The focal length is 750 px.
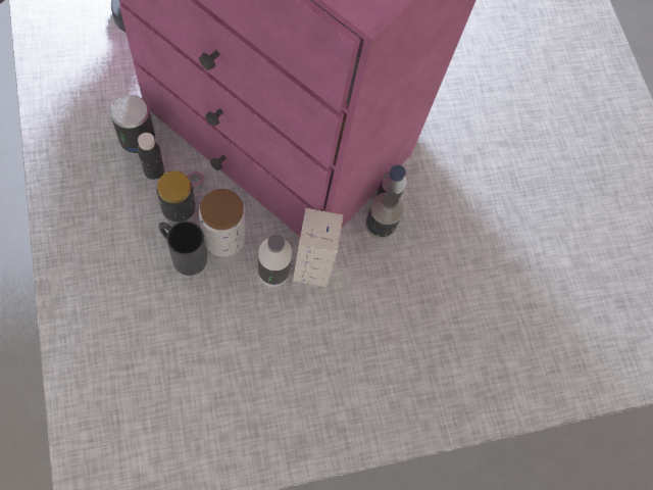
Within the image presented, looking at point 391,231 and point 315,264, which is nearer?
point 315,264

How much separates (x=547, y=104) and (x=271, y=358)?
2.761 feet

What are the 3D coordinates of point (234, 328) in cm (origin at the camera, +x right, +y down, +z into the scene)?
(-17.5, 15.8, 142.3)

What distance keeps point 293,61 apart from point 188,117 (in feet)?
1.58

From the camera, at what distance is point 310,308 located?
1.45 meters

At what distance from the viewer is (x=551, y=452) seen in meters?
2.14

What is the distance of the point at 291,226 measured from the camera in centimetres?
148.1

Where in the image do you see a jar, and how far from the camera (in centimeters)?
(176, 196), 139.9 centimeters

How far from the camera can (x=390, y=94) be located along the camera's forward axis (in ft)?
3.64

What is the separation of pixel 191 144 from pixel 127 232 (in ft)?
0.73

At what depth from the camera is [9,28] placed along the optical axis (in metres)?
2.48

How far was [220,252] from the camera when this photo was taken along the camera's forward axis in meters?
1.45

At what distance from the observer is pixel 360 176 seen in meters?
1.33

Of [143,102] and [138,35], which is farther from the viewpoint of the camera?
[143,102]

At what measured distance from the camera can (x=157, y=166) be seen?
4.857 feet

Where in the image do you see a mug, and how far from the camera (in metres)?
(186, 242), 1.463 metres

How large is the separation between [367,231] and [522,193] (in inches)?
13.77

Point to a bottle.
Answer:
(274,260)

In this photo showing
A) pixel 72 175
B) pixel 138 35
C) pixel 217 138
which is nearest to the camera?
pixel 138 35

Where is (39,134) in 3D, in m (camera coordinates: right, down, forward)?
(-0.587, -0.226, 1.533)
